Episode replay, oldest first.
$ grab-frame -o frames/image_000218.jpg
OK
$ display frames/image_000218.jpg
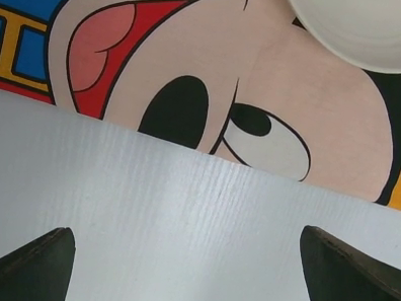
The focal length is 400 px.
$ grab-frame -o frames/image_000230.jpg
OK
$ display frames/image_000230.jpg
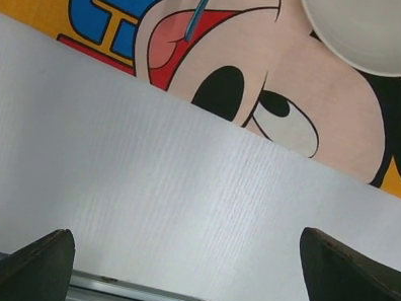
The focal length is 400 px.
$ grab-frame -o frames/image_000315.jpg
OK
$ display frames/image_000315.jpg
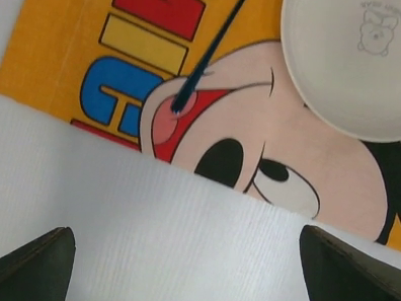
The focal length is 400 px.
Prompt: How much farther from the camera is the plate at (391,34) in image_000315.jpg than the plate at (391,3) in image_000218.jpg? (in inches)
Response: 4.1 inches.

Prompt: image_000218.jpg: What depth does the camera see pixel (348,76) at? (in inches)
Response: 10.9 inches.

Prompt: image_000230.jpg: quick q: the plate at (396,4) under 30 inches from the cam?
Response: Yes.

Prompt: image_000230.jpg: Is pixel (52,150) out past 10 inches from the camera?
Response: Yes.

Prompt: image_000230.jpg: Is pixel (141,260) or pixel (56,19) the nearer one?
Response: Pixel (56,19).

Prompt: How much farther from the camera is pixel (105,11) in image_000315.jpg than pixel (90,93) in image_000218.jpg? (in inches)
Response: 4.1 inches.

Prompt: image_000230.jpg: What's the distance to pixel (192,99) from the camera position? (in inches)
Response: 13.4 inches.

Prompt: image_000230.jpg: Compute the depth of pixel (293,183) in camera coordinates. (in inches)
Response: 14.9 inches.

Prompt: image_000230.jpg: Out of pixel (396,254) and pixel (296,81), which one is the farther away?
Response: Pixel (396,254).

